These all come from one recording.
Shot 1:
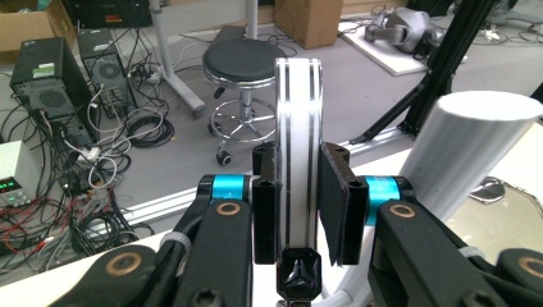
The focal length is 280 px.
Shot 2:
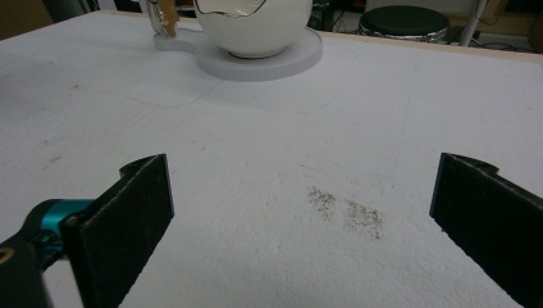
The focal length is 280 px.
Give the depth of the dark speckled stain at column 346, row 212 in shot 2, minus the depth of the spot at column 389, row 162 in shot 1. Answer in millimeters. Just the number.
-264

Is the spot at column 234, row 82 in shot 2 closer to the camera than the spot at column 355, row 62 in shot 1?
Yes

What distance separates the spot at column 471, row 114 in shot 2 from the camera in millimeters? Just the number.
247

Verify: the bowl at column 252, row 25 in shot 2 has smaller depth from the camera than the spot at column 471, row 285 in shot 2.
No

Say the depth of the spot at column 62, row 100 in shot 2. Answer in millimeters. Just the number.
312

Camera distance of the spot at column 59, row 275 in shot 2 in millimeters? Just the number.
157

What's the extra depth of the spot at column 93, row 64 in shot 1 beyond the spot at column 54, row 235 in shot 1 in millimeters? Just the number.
283

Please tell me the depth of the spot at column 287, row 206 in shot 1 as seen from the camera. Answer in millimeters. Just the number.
94

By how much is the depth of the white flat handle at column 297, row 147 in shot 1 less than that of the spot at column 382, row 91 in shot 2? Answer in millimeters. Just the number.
192

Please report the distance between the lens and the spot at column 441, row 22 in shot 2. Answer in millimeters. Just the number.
982

